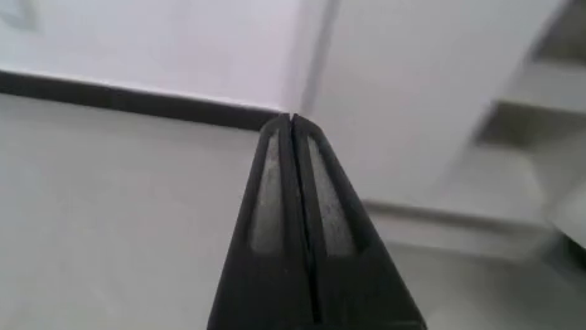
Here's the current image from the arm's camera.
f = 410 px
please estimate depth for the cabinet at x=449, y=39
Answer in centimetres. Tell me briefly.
The camera is separated from the cabinet at x=449, y=39 by 47.1 cm.

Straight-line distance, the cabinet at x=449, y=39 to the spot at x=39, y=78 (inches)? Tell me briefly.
Straight-line distance, the cabinet at x=449, y=39 to the spot at x=39, y=78: 31.2 in.

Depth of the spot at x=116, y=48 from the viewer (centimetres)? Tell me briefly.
The distance between the lens and the spot at x=116, y=48 is 77.0 cm.

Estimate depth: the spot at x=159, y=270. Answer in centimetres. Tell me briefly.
The distance from the camera to the spot at x=159, y=270 is 70.4 cm.

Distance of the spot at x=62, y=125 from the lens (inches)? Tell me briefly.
The spot at x=62, y=125 has a depth from the camera of 32.6 in.

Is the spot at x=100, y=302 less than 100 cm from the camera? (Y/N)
Y

